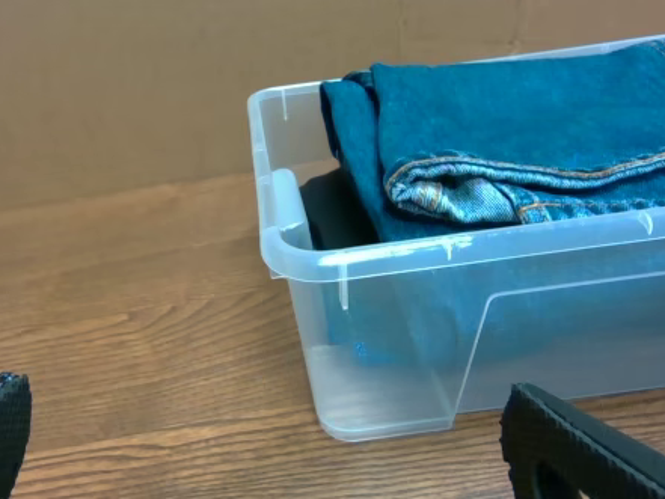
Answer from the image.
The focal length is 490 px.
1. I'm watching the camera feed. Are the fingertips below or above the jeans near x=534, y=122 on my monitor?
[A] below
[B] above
A
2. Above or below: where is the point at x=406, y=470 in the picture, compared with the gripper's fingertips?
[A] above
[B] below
B
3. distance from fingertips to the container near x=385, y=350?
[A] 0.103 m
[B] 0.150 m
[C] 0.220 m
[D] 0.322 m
B
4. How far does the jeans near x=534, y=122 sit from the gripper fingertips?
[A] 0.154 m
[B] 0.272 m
B
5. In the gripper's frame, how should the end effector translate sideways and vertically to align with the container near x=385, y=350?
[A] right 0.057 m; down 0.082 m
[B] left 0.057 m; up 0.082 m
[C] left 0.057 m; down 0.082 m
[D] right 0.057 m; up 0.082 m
A
